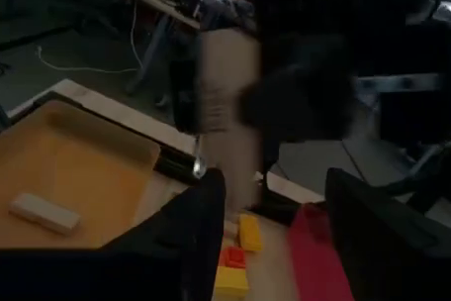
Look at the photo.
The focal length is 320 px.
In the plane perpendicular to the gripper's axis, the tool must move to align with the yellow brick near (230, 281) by 1.4 inches left and 11.5 inches down.
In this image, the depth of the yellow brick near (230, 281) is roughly 17.4 inches.
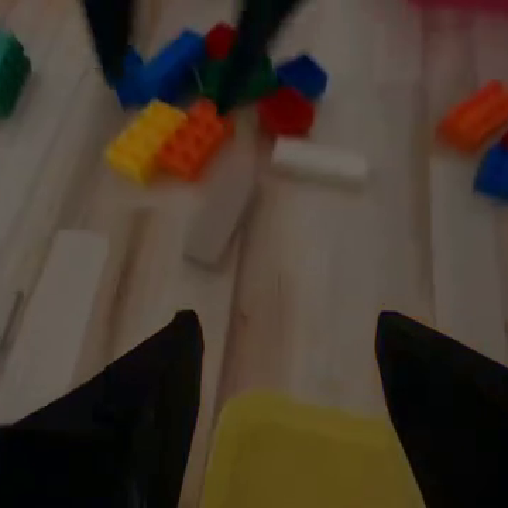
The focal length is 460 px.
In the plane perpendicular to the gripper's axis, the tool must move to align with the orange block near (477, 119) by 6.6 inches right and 1.4 inches up.
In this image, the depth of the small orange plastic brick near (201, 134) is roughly 13.7 inches.
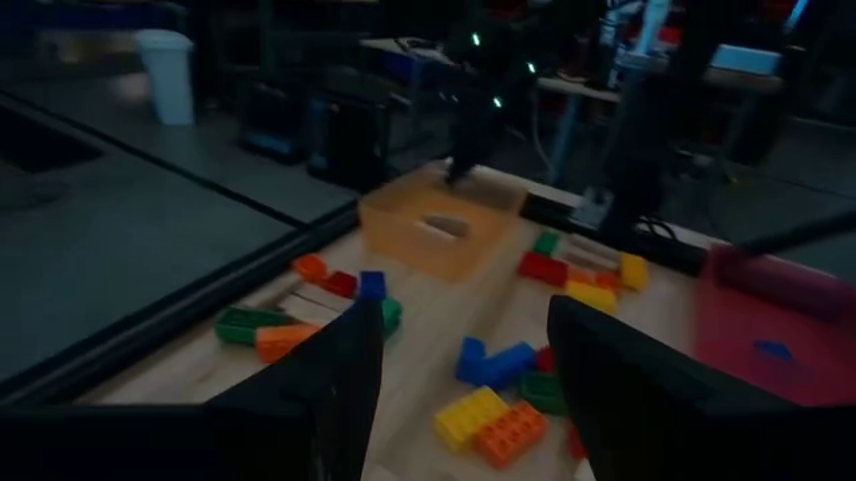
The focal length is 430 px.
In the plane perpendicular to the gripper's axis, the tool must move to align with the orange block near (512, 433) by 2.4 inches right and 9.1 inches down.
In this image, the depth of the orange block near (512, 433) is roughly 15.0 inches.
